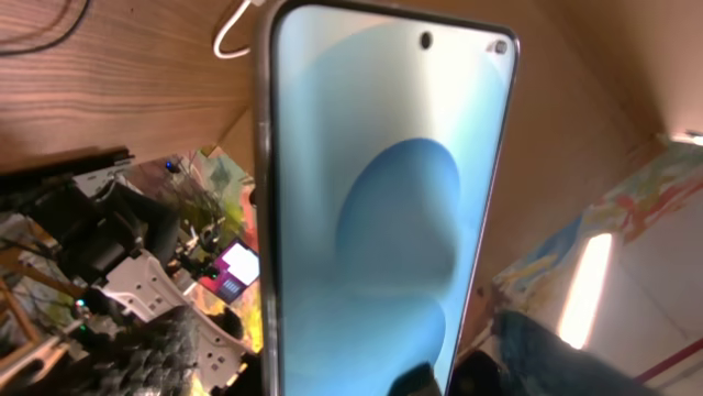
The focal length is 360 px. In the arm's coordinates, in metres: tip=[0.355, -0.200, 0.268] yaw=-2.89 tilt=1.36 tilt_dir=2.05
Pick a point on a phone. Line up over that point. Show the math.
Phone: pixel (385, 78)
Going straight down, the gripper lands at: (348, 325)
Gap right in the picture: about 0.050 m
Gap up in the picture: about 0.013 m
Picture right, in the arm's axes = (cos(yaw), sin(yaw)) = (cos(-2.89), sin(-2.89)) = (-0.969, -0.249)
Picture up, in the arm's axes = (-sin(yaw), cos(yaw)) = (0.249, -0.969)
Move = gap right * picture right + gap up * picture up = 0.050 * (-0.969, -0.249) + 0.013 * (0.249, -0.969) = (-0.045, -0.025) m
New position = tip + move = (0.355, -0.200) + (-0.045, -0.025) = (0.310, -0.225) m
Length of the move = sqrt((-0.045)^2 + (-0.025)^2) = 0.051 m
Lined up before moving (within 0.02 m)? 0.051 >= 0.02, so no
